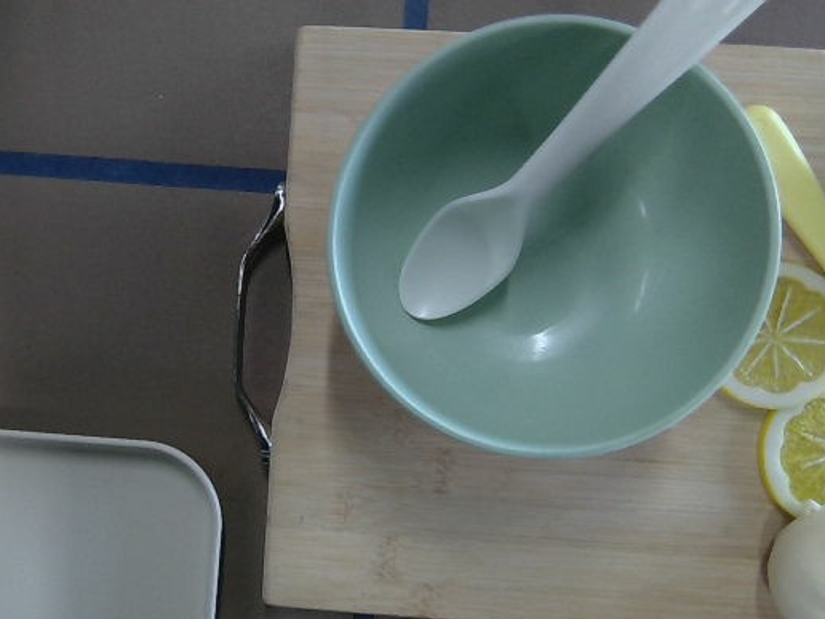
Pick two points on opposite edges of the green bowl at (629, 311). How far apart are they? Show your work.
Physical span ~ 13.6 cm
Edges: (361, 132), (747, 346)
Span in the image = sqrt((747 - 361)**2 + (346 - 132)**2) = 441 px
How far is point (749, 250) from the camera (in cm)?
23.2
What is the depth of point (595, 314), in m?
0.274
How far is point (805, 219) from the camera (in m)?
0.292
